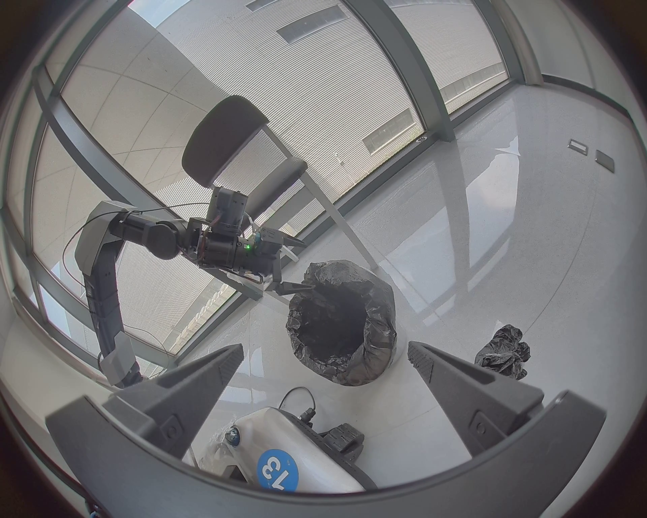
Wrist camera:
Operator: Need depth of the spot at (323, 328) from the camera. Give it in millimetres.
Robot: The camera is 414 millimetres from the spot at (323, 328).
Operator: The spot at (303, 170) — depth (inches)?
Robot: 14.9 inches or so.
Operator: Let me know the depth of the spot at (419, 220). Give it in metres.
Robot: About 0.627 metres from the camera.
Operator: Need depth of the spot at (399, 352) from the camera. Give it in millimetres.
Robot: Depth: 406 millimetres.
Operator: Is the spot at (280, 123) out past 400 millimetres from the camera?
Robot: yes
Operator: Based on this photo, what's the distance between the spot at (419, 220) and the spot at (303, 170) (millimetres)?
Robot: roughly 498 millimetres
